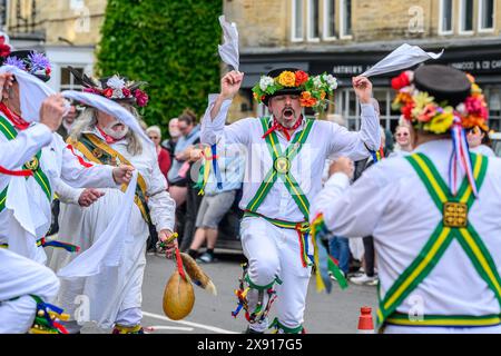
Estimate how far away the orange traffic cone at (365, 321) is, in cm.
825.0
